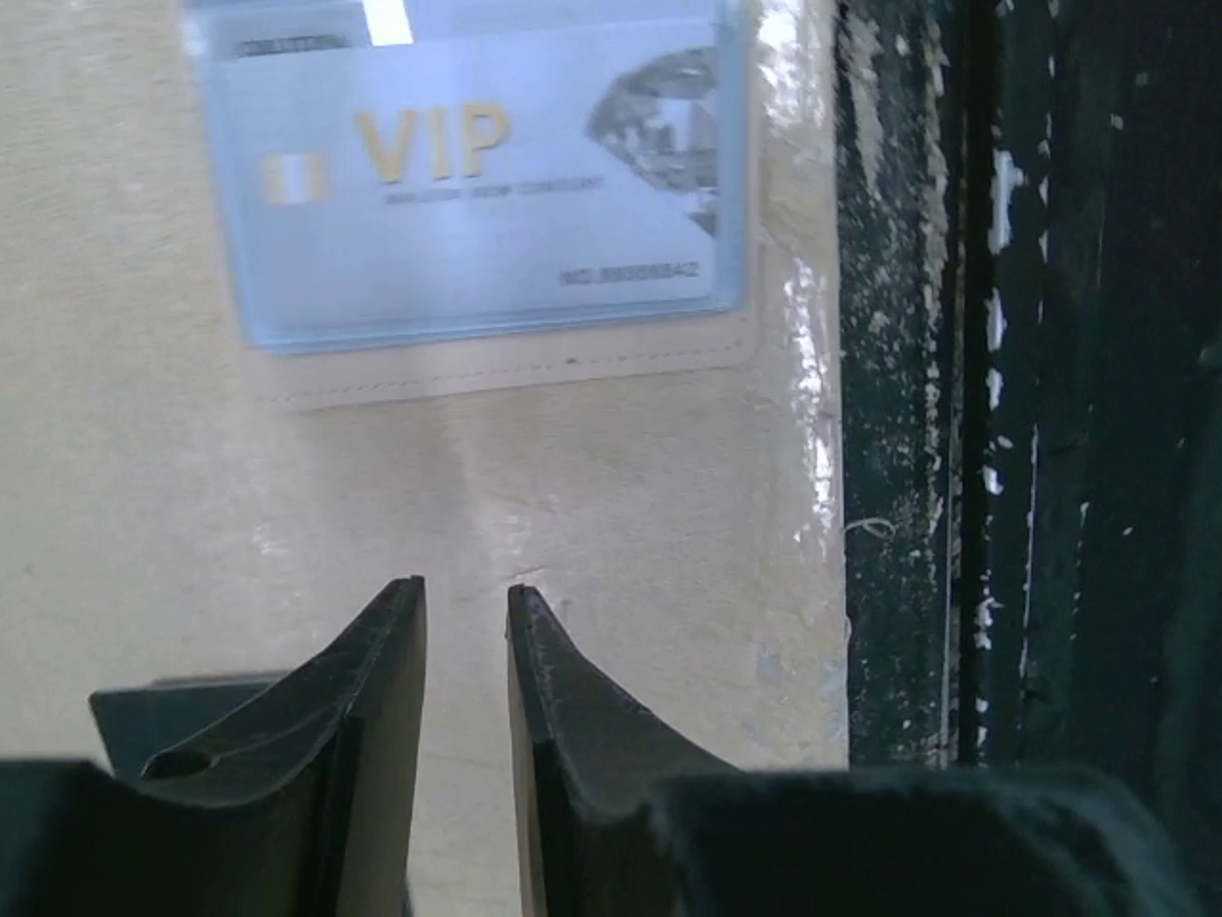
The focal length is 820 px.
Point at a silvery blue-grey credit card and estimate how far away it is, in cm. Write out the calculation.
Pixel: (480, 182)
Endpoints: (217, 182), (742, 161)
Size in the image = sqrt((742 - 217)^2 + (182 - 161)^2) = 525 px
True size ≈ 10.0 cm
Distance from the camera = focal length * true size / size in the image = 820 * 10.0 / 525 = 15.6 cm
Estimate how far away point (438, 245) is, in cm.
16.0
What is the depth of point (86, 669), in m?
0.20
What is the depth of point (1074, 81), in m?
0.14
